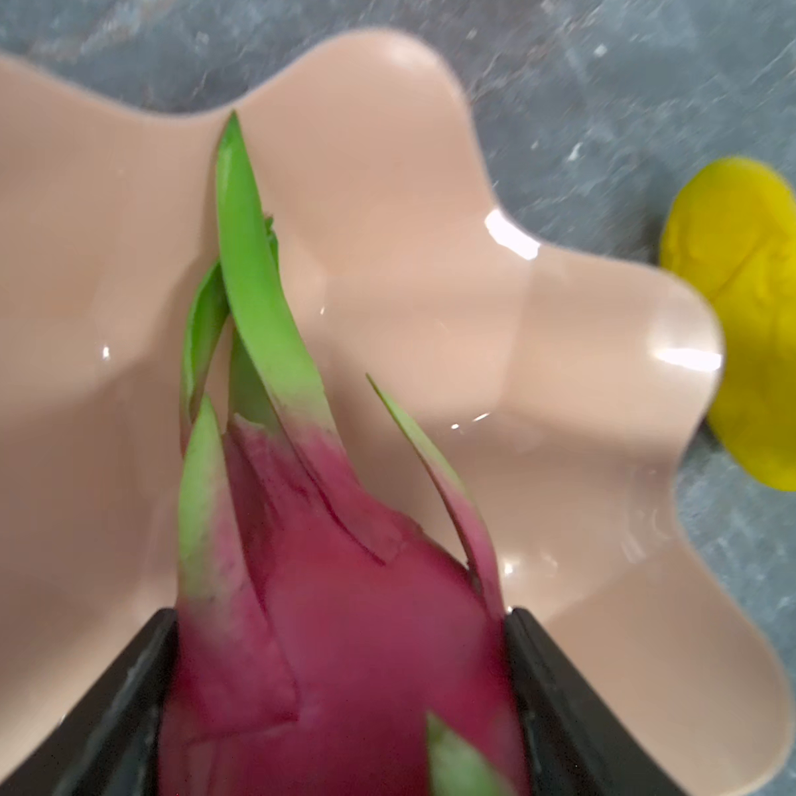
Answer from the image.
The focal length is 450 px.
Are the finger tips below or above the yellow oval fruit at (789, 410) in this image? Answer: Below
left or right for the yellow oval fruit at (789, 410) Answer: Right!
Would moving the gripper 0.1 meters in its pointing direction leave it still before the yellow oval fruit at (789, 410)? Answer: no
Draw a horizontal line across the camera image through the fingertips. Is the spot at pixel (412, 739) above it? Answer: No
